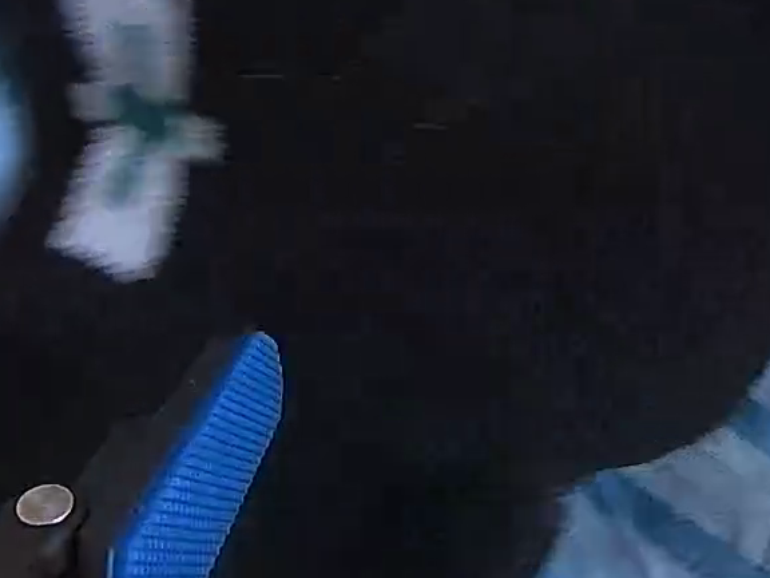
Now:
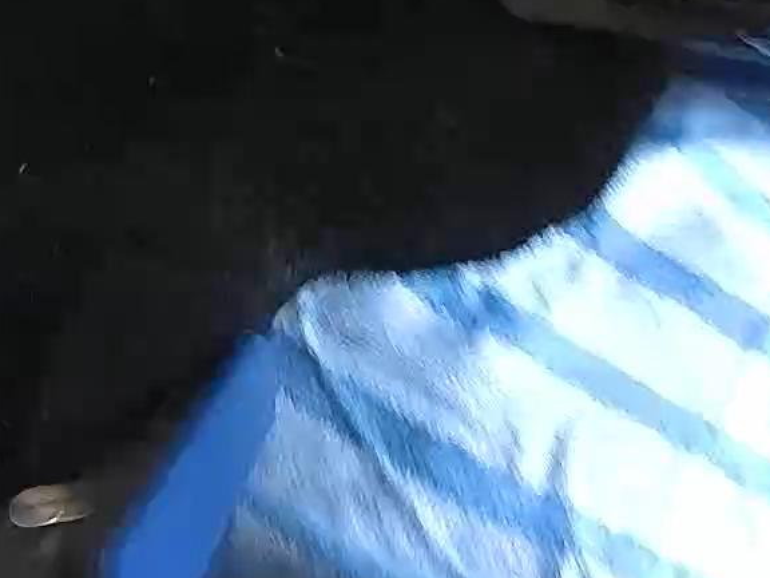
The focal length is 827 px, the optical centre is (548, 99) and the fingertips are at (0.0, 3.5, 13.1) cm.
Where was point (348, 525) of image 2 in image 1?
[592, 577]
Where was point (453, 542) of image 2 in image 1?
out of view
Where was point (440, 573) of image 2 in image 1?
out of view
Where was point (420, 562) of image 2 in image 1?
out of view
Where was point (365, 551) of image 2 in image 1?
out of view
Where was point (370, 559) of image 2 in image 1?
out of view
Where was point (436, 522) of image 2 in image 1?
out of view
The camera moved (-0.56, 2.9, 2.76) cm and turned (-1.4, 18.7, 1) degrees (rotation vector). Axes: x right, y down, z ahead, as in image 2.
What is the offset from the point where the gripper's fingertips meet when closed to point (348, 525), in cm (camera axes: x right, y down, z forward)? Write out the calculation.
In image 1: (592, 577)
Lens distortion: too large to triangulate
Depth ≈ 15.5 cm
Right of the camera ≈ -4.2 cm
Down from the camera ≈ 9.0 cm
Offset = (right, down, depth) − fingertips = (-4.2, 9.0, 15.5) − (0.0, 3.5, 13.1) = (-4.2, 5.5, 2.4) cm
If I closed now, would that point be between the fingertips? no
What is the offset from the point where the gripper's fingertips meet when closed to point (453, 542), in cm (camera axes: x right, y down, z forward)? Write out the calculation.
In image 1: out of view, so can't triangulate
Depth ≈ 16.3 cm
Right of the camera ≈ -2.1 cm
Down from the camera ≈ 9.8 cm
Offset = (right, down, depth) − fingertips = (-2.1, 9.8, 16.3) − (0.0, 3.5, 13.1) = (-2.1, 6.3, 3.2) cm
If I closed now, would that point be between the fingertips? no
